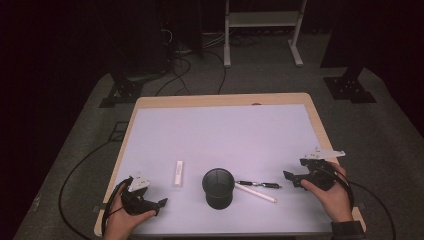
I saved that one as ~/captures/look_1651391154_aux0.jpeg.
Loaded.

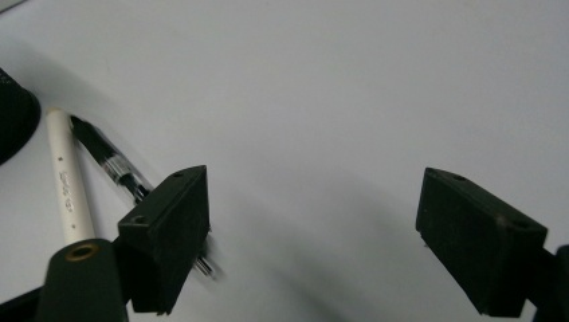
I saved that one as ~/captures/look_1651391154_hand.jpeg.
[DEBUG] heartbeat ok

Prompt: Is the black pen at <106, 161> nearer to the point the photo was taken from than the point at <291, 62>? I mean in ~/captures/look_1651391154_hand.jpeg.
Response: Yep.

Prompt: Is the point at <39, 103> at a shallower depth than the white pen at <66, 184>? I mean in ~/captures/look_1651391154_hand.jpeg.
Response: Nope.

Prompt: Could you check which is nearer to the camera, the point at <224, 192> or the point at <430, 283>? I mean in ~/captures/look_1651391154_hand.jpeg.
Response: point at <430, 283>

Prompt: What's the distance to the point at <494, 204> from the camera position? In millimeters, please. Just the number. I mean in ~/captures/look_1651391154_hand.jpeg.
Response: 66

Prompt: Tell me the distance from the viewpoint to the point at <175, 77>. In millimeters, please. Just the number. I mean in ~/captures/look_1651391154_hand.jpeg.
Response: 217

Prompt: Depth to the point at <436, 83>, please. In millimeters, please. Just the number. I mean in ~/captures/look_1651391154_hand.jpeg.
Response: 200

